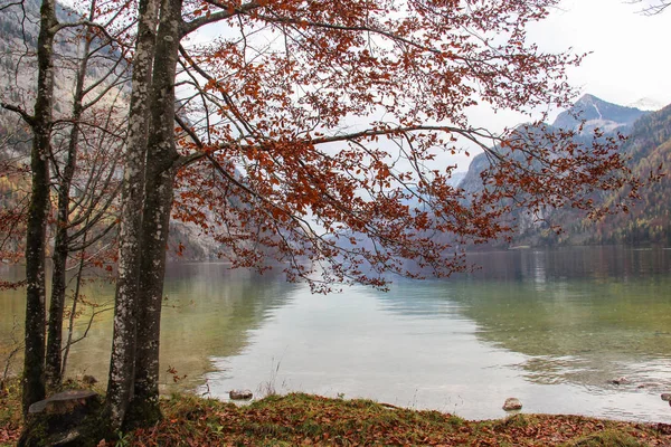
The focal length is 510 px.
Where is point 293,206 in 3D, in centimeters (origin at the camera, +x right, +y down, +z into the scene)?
(-57, -23, 691)

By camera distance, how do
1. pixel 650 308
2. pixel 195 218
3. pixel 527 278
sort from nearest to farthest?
pixel 195 218 → pixel 650 308 → pixel 527 278

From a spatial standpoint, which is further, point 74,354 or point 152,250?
point 74,354

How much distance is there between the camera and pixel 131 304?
6375 millimetres

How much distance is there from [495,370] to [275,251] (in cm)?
1509

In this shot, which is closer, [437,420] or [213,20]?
[213,20]

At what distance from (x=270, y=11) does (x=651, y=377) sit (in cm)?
1962

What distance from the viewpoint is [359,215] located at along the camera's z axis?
26.2 feet

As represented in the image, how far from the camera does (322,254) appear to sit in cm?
854

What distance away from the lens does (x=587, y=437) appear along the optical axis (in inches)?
323

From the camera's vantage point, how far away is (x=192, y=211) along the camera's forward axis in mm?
8969

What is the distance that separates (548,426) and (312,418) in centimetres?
507

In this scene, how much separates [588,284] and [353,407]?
53387mm

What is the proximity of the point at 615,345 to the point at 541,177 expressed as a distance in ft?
71.3

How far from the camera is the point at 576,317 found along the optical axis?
34.5 metres

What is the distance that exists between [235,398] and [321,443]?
34.0 ft

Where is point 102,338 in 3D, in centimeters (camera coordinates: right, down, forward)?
(-1306, 642, 2861)

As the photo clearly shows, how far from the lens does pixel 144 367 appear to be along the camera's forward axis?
6836mm

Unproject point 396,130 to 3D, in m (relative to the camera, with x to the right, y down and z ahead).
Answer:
(0.91, -1.40, 7.65)

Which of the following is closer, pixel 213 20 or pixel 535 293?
pixel 213 20

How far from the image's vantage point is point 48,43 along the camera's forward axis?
8.50m

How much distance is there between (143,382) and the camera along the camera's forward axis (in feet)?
22.3

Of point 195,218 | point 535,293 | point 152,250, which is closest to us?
point 152,250
